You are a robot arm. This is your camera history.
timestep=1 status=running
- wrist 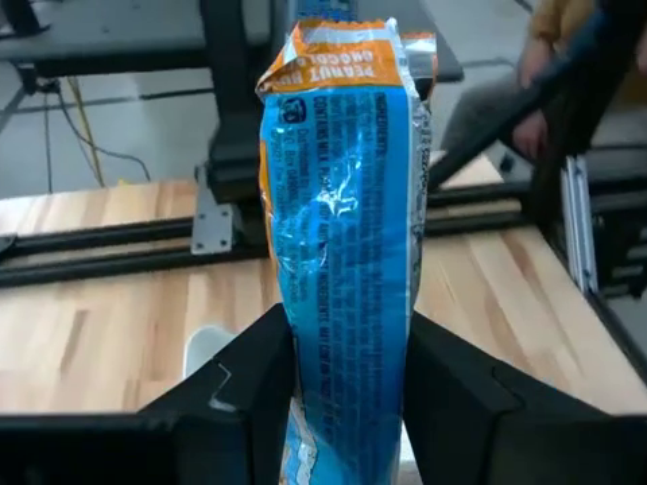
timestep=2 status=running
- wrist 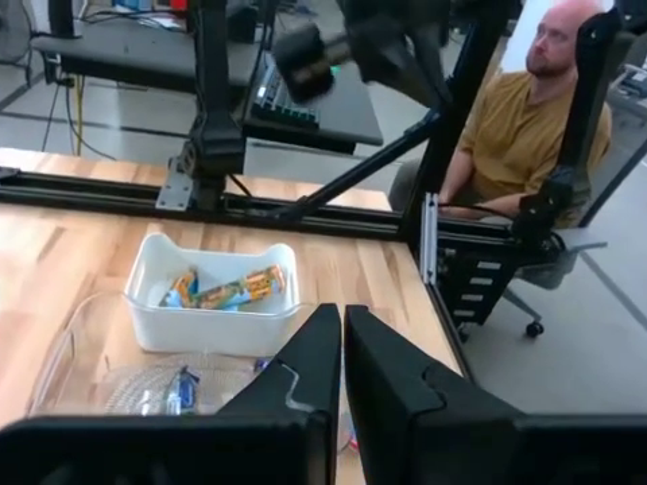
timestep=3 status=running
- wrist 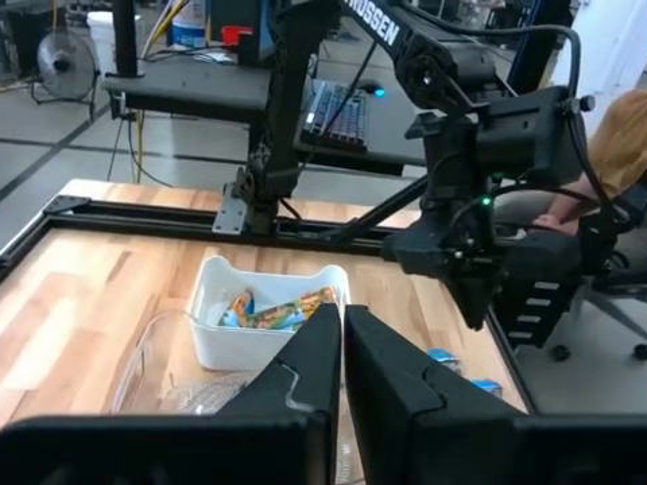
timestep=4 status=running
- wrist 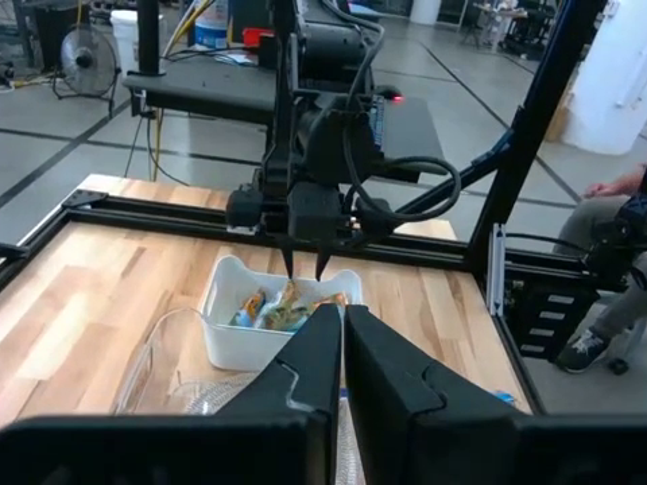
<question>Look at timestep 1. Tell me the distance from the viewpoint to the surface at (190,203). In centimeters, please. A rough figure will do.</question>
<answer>62</answer>
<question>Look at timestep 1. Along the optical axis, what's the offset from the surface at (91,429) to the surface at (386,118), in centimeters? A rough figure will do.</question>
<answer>4</answer>
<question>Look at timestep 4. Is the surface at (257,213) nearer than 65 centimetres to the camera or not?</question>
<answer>yes</answer>
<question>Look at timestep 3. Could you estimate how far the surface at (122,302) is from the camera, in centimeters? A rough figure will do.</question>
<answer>61</answer>
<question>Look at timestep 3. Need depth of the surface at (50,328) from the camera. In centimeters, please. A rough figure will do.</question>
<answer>55</answer>
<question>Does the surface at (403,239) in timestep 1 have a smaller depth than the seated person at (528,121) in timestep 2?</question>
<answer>yes</answer>
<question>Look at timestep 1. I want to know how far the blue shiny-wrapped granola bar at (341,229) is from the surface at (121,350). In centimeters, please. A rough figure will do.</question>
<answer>45</answer>
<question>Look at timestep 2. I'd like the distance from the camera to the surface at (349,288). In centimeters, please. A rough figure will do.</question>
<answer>67</answer>
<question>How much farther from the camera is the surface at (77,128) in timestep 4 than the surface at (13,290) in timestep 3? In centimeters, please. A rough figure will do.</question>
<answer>246</answer>
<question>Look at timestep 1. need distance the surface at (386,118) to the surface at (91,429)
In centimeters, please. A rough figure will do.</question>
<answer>6</answer>
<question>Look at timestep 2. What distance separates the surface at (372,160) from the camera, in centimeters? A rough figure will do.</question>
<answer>70</answer>
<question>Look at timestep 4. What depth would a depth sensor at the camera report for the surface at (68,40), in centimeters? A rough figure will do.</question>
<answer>326</answer>
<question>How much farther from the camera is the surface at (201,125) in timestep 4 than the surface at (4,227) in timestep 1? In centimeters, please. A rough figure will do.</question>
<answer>284</answer>
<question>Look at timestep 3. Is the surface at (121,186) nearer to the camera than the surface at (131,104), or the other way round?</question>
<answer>surface at (121,186)</answer>
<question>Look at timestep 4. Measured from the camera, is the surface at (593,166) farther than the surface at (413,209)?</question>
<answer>yes</answer>
